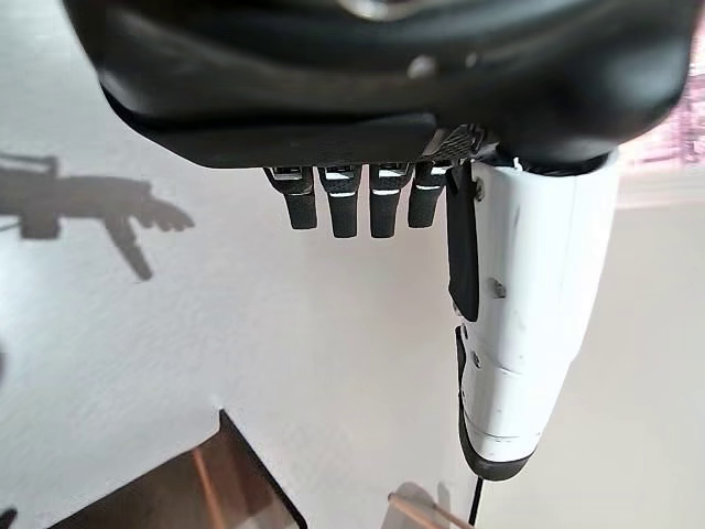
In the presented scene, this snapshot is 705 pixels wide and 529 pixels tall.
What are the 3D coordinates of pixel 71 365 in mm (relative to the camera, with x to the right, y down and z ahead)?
(-380, 141, 464)

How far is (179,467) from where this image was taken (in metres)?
0.567

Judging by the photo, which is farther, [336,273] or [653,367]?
[653,367]

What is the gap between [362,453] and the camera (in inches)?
35.39

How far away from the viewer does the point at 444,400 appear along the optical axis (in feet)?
3.934

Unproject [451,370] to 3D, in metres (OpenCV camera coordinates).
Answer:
(0.304, 0.392, 1.231)

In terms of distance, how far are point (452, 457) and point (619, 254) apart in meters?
0.993

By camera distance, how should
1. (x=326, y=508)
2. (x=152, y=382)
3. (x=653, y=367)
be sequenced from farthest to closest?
1. (x=653, y=367)
2. (x=326, y=508)
3. (x=152, y=382)

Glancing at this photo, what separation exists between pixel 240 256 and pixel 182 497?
0.401 m

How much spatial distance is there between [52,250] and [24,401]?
0.185 m

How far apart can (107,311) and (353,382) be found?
21.59 inches

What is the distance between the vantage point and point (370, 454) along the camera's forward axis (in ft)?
3.023

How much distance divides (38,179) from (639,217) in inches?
70.15

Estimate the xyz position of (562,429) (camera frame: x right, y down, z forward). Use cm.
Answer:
(69.5, 60.0, 124.3)

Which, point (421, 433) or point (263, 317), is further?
point (421, 433)

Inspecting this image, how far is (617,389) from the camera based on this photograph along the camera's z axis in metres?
1.236

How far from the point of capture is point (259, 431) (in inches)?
26.61

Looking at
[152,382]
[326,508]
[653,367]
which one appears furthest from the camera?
[653,367]

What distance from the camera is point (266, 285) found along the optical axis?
26.86 inches

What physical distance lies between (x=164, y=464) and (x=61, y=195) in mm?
418

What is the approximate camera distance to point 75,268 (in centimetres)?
46.8

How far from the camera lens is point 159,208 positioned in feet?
1.782
